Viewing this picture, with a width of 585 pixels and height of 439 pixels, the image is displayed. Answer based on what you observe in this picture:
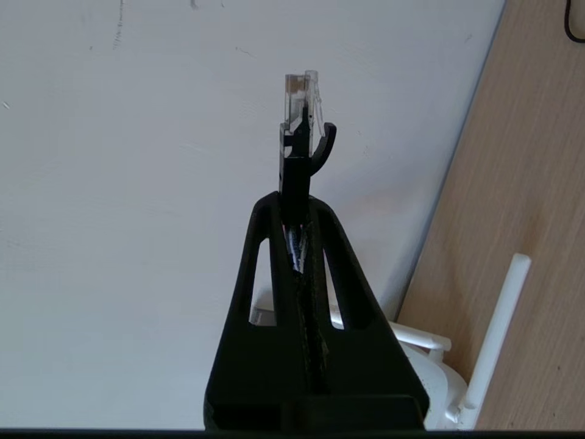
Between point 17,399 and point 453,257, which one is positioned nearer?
point 17,399

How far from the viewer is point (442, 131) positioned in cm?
47.5

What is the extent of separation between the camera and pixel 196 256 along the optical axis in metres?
0.366

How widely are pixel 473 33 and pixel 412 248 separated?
0.254m

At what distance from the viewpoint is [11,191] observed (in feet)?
0.946

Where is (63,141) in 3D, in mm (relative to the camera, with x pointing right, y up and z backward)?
(-182, 62, -297)

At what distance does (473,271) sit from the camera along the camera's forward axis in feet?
1.486

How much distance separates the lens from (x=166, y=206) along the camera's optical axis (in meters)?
0.345

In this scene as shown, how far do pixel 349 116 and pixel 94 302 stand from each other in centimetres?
30.2

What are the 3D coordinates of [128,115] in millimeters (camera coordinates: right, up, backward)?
(-135, 86, -315)

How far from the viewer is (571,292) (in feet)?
1.199

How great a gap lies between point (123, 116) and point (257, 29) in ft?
0.457

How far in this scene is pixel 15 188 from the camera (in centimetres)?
28.9

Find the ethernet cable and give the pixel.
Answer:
[301,127]

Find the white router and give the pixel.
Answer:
[431, 378]

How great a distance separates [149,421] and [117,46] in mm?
345

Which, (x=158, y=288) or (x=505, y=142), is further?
(x=505, y=142)

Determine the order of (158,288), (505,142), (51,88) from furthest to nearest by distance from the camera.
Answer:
(505,142)
(158,288)
(51,88)

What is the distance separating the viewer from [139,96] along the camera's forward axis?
31.5cm
